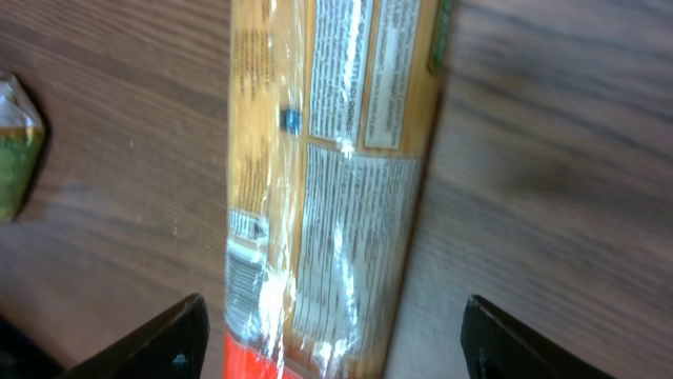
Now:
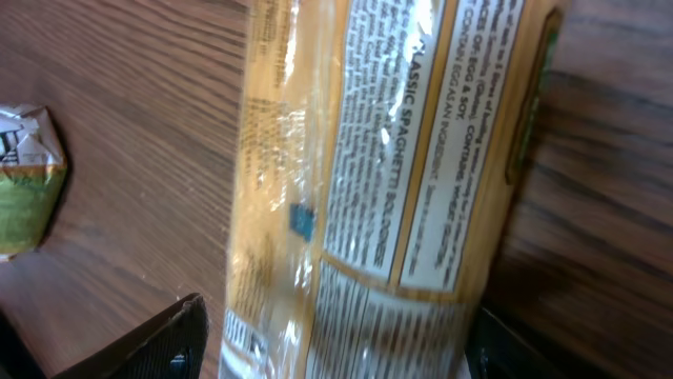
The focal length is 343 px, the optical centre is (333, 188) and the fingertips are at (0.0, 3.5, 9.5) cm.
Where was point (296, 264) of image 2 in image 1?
[288, 156]
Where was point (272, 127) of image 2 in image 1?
[262, 54]
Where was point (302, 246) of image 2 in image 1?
[292, 140]
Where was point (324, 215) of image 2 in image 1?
[308, 109]
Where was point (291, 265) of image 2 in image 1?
[284, 158]
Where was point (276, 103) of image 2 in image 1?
[263, 34]
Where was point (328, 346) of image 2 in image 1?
[315, 205]
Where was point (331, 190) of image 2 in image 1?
[312, 89]
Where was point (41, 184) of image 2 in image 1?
[23, 146]
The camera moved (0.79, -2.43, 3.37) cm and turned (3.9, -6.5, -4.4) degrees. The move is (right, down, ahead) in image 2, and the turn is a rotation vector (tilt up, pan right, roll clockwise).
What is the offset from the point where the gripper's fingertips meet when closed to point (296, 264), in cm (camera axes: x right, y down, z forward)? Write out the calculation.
Match in image 1: (288, 156)
Lens distortion: small
Corrected for the turn = (288, 156) rotated by (-3.9, 6.5, 4.4) degrees = (329, 178)
Disparity in y = 178 − 264 = -86 px
Pixels from centre = 178 − 188 = -10 px
Depth = (focal length × move down − pixels from centre × move ahead) ÷ disparity = (343 × (-2.43) − (-10) × 3.37) ÷ (-86) = (-833.49 − (-33.7)) ÷ (-86) = -799.79 ÷ (-86) = 9.3 cm
Right of the camera = (x − centre x) × depth ÷ focal length = (296 − 333) × 9.3 ÷ 343 = -1.0 cm
Down from the camera = (y − centre y) × depth ÷ focal length = (264 − 188) × 9.3 ÷ 343 = 2.1 cm
From the fingertips = (right, down, depth) − fingertips = (-1.0, 2.1, 9.3) − (0.0, 3.5, 9.5) = (-1.0, -1.4, -0.2) cm
Would closing now pinch that exact spot? maybe
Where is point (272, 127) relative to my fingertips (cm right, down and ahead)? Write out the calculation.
Match in image 1: (262, 54)
Lens distortion: small
Corrected for the turn = (262, 54) rotated by (-3.9, 6.5, 4.4) degrees = (312, 79)
Disparity in y = 79 − 127 = -48 px
Pixels from centre = 79 − 188 = -109 px
Depth = (focal length × move down − pixels from centre × move ahead) ÷ disparity = (343 × (-2.43) − (-109) × 3.37) ÷ (-48) = (-833.49 − (-367.33)) ÷ (-48) = -466.16 ÷ (-48) = 9.7 cm
Right of the camera = (x − centre x) × depth ÷ focal length = (272 − 333) × 9.7 ÷ 343 = -1.7 cm
Down from the camera = (y − centre y) × depth ÷ focal length = (127 − 188) × 9.7 ÷ 343 = -1.7 cm
From the fingertips = (right, down, depth) − fingertips = (-1.7, -1.7, 9.7) − (0.0, 3.5, 9.5) = (-1.7, -5.2, 0.2) cm
Would closing now pinch that exact spot? no
